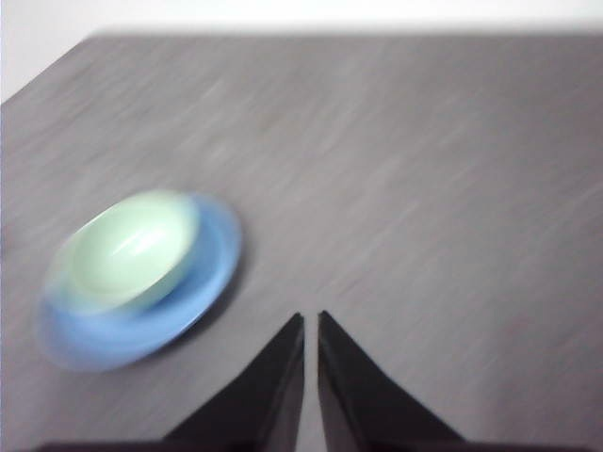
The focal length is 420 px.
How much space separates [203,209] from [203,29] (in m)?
0.529

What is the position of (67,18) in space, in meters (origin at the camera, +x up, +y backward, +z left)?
(0.446, -0.918, 0.521)

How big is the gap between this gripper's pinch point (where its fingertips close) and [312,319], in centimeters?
30.0

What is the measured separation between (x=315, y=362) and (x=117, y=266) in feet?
0.825

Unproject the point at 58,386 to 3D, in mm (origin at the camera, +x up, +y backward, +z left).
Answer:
(-155, -408, 239)

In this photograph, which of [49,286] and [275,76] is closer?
[49,286]

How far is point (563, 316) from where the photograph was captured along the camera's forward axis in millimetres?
384

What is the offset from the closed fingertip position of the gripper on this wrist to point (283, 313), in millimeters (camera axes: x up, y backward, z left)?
(-59, -302, 27)

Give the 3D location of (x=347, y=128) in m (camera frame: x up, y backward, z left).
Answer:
(0.138, -0.609, -0.055)

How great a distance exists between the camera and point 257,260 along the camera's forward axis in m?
0.474

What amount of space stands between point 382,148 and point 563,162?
216 millimetres

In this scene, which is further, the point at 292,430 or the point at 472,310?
the point at 472,310

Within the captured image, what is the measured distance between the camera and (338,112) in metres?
0.638

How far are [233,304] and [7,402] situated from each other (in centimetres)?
23.0

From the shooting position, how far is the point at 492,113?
1.923 feet

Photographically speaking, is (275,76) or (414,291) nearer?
(414,291)

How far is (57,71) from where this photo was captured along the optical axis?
0.858 meters

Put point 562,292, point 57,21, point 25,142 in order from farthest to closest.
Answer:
1. point 57,21
2. point 25,142
3. point 562,292

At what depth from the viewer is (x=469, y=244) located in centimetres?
45.0

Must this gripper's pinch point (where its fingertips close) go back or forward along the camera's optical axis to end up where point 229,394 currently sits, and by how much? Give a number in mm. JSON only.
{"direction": "back", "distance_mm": 43}

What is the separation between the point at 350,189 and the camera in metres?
0.527

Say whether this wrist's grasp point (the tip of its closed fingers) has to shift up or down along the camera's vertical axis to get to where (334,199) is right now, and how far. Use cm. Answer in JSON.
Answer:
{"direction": "up", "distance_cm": 6.1}

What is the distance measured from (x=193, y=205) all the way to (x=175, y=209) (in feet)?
0.251

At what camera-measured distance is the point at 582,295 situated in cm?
39.5

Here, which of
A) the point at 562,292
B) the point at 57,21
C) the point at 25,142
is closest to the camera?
the point at 562,292

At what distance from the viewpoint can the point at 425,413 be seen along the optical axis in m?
0.074

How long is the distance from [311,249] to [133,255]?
205 millimetres
